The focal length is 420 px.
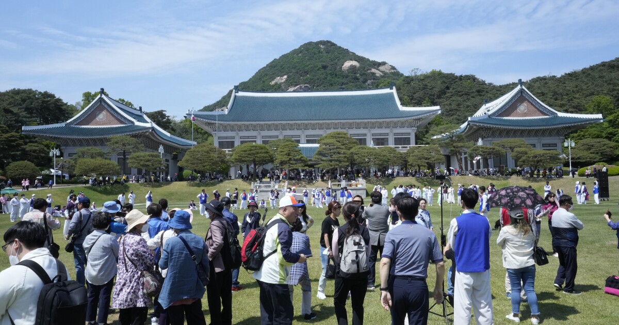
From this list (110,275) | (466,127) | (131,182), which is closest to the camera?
(110,275)

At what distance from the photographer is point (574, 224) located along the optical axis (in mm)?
6801

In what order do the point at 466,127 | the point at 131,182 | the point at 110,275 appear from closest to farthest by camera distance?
the point at 110,275 → the point at 131,182 → the point at 466,127

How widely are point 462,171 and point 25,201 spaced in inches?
1459

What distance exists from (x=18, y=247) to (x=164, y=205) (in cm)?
610

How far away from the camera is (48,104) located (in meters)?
54.2

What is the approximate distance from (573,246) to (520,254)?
6.34ft

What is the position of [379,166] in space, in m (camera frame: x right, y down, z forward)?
(6.97, 0.38, 42.03)

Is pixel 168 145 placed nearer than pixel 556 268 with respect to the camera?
No

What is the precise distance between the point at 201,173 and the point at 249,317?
47749mm

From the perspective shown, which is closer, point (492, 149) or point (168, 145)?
point (492, 149)

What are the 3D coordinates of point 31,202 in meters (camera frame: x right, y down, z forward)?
(-13.92, 2.03, 21.27)

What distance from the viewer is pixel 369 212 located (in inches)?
269

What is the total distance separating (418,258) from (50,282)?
3102 millimetres

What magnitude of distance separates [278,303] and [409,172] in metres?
41.8

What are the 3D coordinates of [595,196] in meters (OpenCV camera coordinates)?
(16.87, 1.99, 25.03)

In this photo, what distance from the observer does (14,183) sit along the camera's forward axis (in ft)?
120

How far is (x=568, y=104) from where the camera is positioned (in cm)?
5634

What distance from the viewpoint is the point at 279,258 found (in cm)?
462

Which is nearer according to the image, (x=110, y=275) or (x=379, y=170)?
(x=110, y=275)

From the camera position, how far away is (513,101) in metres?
48.0

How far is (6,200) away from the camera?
1023 inches

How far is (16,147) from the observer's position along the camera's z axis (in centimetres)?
3978
